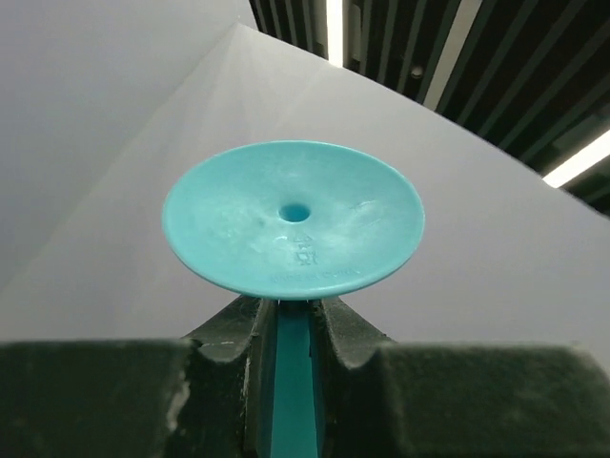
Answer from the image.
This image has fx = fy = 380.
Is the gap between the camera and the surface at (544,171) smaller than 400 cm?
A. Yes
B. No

A. Yes

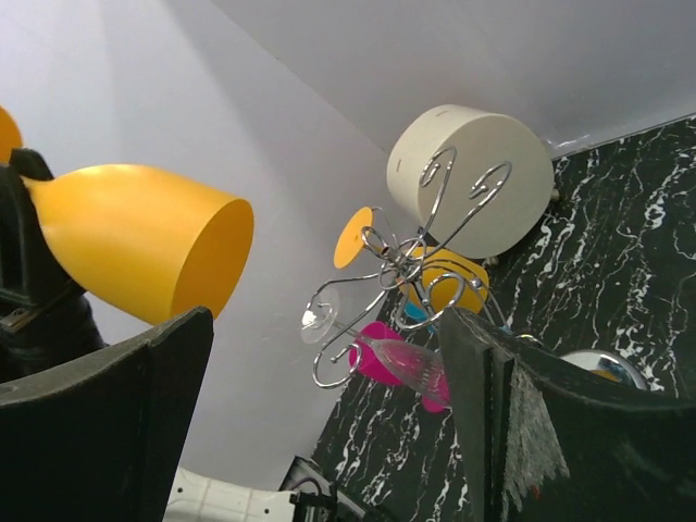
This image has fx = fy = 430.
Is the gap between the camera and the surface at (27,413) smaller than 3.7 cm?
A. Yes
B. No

B. No

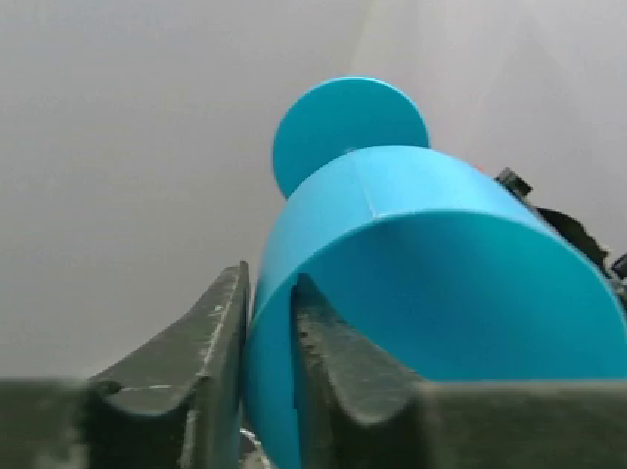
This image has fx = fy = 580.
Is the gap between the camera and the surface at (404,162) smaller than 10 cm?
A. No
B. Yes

A. No

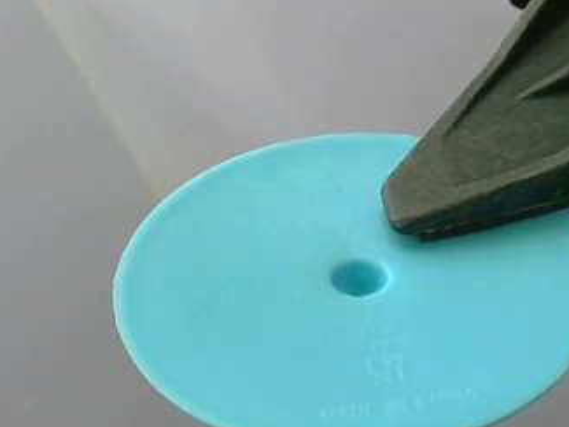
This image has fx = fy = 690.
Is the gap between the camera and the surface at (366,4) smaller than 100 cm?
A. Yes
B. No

A. Yes

